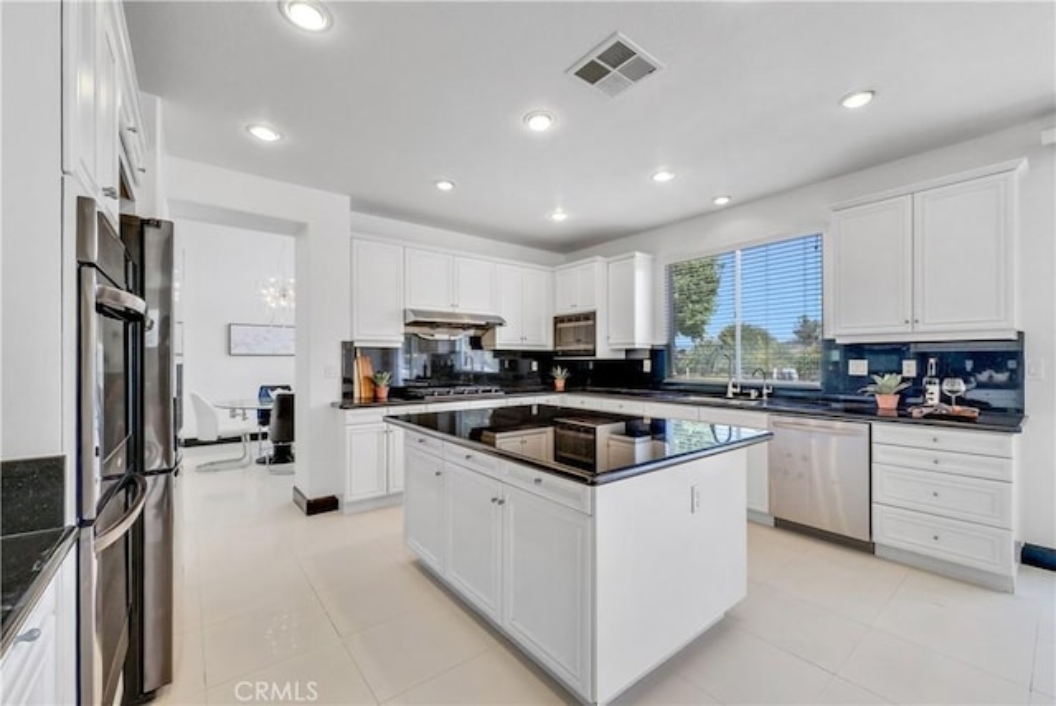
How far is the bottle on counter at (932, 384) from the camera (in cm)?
303.3
